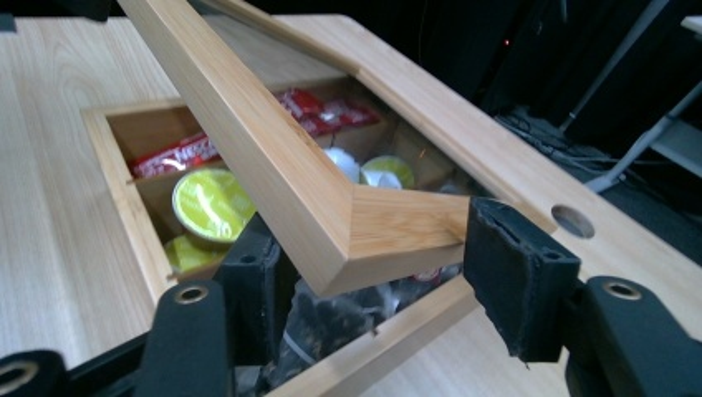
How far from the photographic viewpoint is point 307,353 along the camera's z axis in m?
0.17

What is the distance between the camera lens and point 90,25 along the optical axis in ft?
1.49

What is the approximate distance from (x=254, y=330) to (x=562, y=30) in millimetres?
2032

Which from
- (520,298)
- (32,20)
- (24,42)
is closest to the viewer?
(520,298)

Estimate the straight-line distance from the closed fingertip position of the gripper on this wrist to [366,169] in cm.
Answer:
17.3

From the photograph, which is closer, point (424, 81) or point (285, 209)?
point (285, 209)

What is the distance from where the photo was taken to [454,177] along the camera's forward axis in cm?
27.7

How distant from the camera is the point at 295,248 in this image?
0.08 metres

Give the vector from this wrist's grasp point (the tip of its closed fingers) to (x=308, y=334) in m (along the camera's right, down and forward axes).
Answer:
(-0.029, 0.059, 0.061)

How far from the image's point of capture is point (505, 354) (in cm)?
26.1

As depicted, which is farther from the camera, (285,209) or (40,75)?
(40,75)

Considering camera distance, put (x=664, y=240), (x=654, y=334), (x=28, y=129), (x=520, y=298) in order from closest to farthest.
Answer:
(x=654, y=334) → (x=520, y=298) → (x=28, y=129) → (x=664, y=240)

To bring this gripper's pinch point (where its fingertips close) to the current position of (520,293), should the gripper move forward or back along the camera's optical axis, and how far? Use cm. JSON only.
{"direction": "back", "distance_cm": 4.0}

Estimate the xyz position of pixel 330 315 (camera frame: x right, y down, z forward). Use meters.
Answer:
(-0.010, 0.060, 0.185)

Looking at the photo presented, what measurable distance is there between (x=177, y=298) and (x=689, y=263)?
514mm

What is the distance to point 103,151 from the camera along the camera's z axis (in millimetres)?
211

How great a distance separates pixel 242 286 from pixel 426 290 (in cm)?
15.4

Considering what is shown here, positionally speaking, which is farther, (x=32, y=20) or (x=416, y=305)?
(x=32, y=20)

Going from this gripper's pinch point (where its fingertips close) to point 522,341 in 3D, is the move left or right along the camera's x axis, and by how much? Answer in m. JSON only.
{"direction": "right", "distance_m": 0.026}

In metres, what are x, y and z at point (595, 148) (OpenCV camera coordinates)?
(1.327, -0.274, 1.939)

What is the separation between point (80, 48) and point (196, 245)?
36.0 cm

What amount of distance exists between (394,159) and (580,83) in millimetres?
2052

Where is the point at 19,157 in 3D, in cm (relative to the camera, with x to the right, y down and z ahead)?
(-26.5, -3.2, 28.5)

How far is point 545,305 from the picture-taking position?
0.07 m

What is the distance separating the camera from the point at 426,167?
0.29m

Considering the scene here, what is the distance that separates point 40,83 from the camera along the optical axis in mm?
355

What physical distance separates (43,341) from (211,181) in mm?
128
